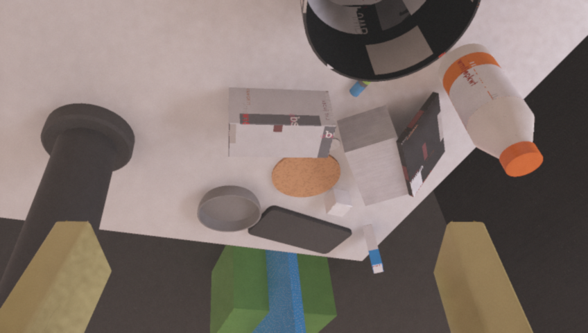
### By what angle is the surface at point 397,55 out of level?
87 degrees

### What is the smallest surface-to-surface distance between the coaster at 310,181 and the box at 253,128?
0.04 metres

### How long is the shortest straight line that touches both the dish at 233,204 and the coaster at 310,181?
0.03 metres

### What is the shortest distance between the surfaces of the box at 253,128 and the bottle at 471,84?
0.12 metres

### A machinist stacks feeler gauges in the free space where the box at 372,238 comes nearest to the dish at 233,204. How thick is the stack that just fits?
0.17 metres

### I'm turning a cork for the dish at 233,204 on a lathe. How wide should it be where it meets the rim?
0.08 metres

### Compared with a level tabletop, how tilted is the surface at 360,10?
76 degrees

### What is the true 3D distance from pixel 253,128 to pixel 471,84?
0.21 metres

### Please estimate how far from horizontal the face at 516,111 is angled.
63 degrees

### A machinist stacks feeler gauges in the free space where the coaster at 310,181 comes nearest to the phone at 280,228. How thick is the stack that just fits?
0.03 metres

